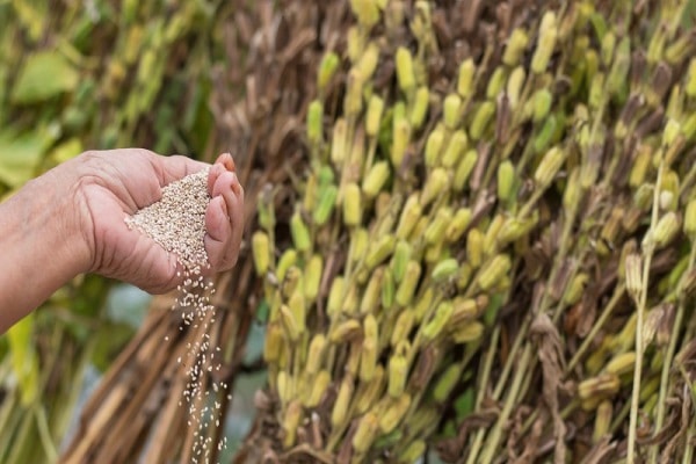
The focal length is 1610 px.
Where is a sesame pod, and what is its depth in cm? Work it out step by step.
Position in the image: (544, 43)
Edges: (537, 73), (551, 11)
Apparent size = √((551 - 537)² + (73 - 11)²) = 64 px
True size ≈ 3.2 cm
Distance from the camera = focal length × true size / apparent size = 1610 × 3.2 / 64 = 80.5 cm
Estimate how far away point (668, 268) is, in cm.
75.9
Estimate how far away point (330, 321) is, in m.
0.790
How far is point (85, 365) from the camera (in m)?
1.025
